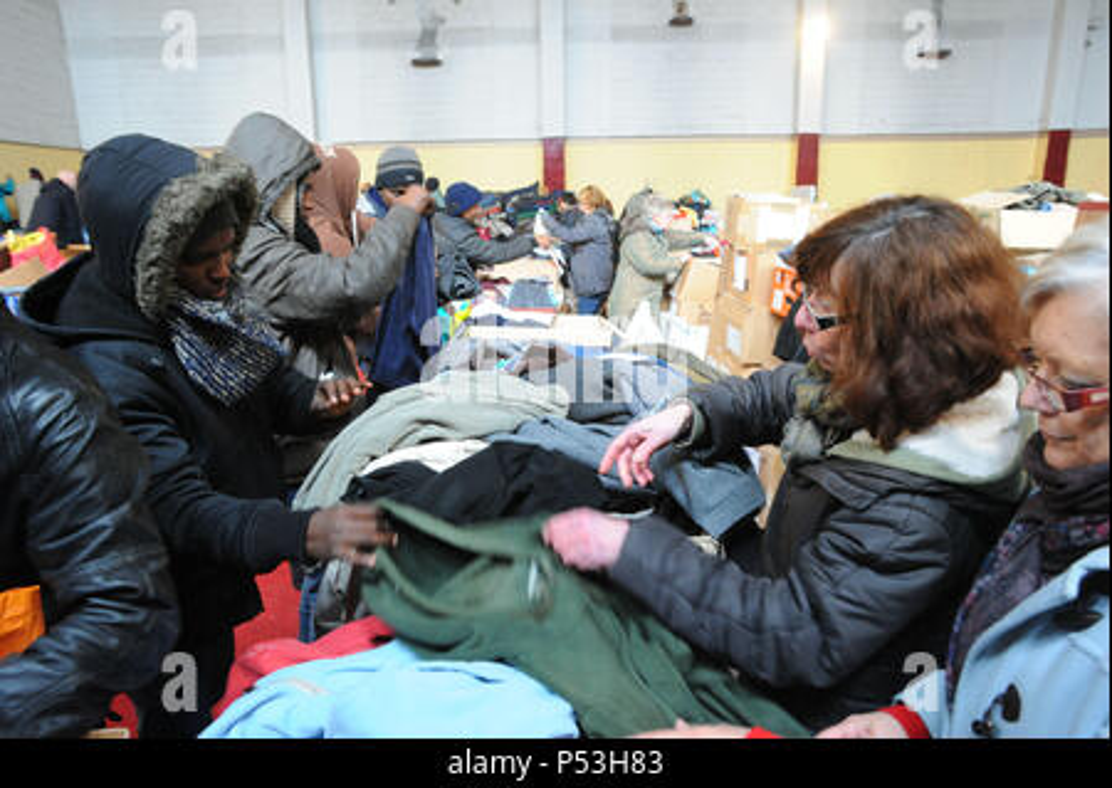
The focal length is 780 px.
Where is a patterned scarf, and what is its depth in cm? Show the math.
Pixel: (223, 344)
Endpoints: (174, 305), (263, 379)
Apparent span = sqrt((263 - 174)^2 + (379 - 305)^2) = 116 px
Actual span ≈ 23.0 cm
Distance = focal length * actual span / apparent span = 780 * 23.0 / 116 = 154.7 cm
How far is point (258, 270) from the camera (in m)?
2.137
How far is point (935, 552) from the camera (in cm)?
109.8
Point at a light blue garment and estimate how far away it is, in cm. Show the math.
Pixel: (394, 700)
Endpoints: (201, 734), (567, 705)
Apparent span = sqrt((567 - 201)^2 + (734 - 705)^2) = 367 px
Actual span ≈ 47.8 cm
Distance = focal length * actual span / apparent span = 780 * 47.8 / 367 = 101.6 cm
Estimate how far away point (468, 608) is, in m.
1.078
